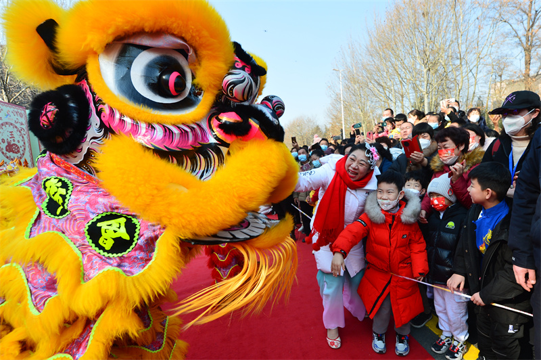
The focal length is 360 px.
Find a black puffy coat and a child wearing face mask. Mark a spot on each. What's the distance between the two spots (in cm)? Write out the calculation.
Black puffy coat: pixel (491, 270), depth ≈ 218.3 cm
Child wearing face mask: pixel (387, 258), depth ≈ 261.8 cm
Gap across the image ≈ 48.4 cm
Depth gap = 261.8 - 218.3 = 43.5 cm
Total distance = sqrt(gap across the image^2 + depth gap^2) = sqrt(48.4^2 + 43.5^2) = 65.1 cm
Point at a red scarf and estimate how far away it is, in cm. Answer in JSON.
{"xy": [334, 206], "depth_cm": 271.0}
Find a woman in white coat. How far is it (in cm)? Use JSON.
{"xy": [331, 222], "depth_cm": 271.0}
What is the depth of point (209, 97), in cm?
163.0
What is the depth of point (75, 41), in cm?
152.9
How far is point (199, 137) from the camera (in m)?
1.621
